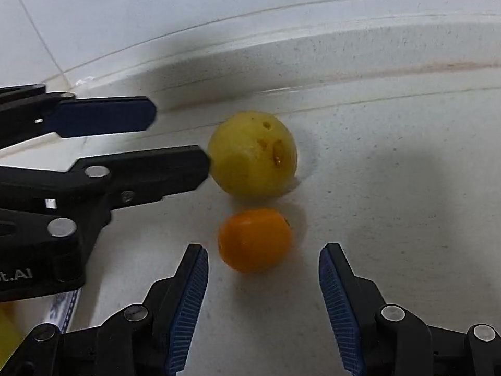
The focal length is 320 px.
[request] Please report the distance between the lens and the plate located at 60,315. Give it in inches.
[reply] around 6 in
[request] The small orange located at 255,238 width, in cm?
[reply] around 4 cm
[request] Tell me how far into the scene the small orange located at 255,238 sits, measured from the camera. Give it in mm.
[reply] around 143 mm
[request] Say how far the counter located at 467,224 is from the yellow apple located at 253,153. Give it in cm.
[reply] around 12 cm
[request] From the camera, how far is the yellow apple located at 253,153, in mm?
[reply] around 154 mm
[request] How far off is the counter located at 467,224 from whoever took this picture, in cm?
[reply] around 14 cm
